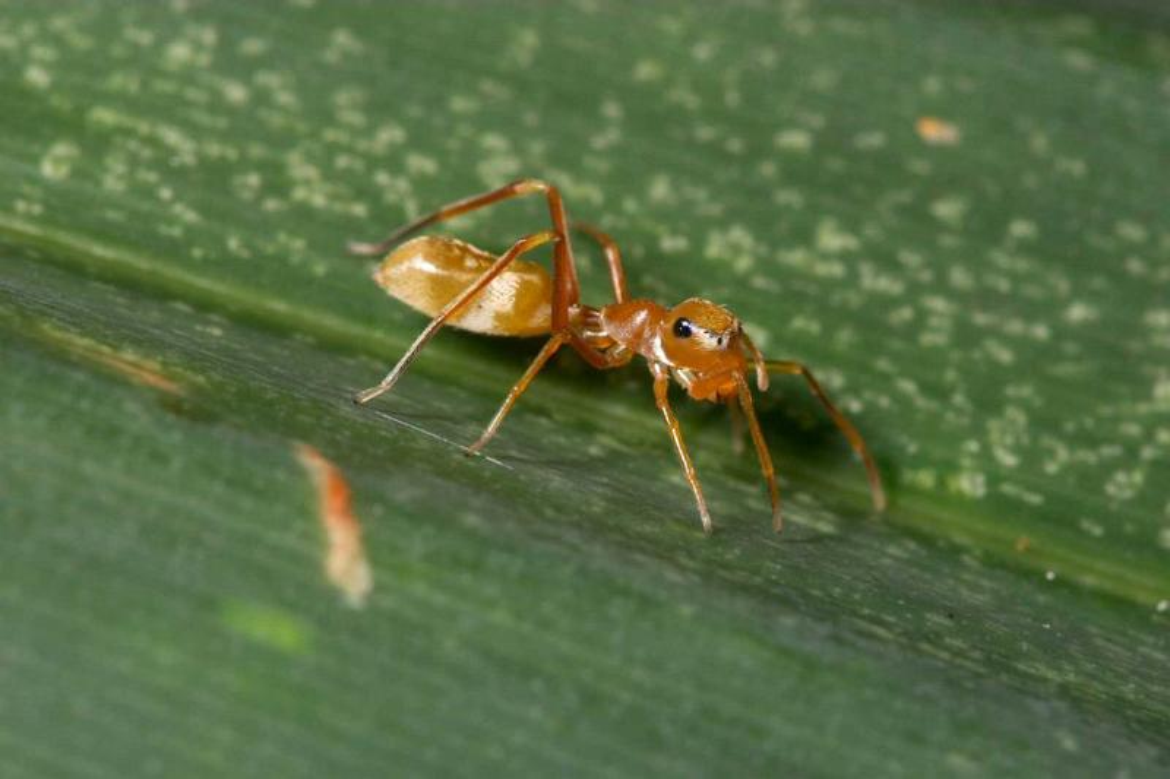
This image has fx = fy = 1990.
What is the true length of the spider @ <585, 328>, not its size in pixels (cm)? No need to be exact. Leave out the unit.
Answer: 1
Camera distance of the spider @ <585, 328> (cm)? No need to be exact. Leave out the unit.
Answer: 4
